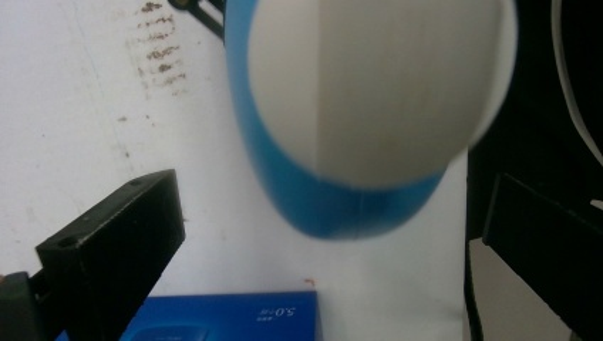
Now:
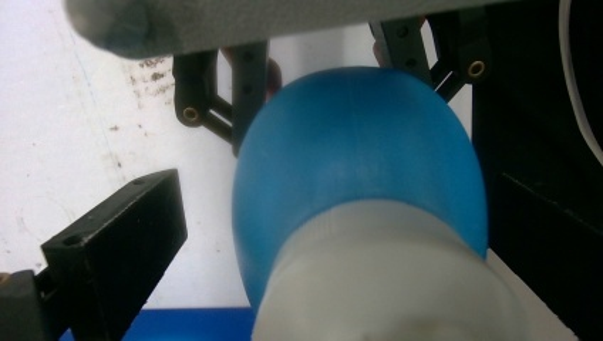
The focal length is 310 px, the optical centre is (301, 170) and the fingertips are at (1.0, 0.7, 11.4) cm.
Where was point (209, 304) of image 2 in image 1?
[215, 291]
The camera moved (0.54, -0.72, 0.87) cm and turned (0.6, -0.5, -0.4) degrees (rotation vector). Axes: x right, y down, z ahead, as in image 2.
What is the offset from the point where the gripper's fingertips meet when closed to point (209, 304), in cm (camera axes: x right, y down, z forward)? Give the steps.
Match in image 1: (215, 291)
Lens distortion: small, but the parallax is too slight for a reliable depth
Estimated depth ≈ 30.3 cm
Right of the camera = (x - centre x) · depth / focal length = (209 - 301) · 30.3 / 310 = -9.0 cm
Down from the camera = (y - centre y) · depth / focal length = (304 - 170) · 30.3 / 310 = 13.1 cm
From the fingertips = (right, down, depth) - fingertips = (-9.0, 13.1, 30.3) - (1.0, 0.7, 11.4) = (-10.0, 12.4, 18.9) cm
Between the fingers? no
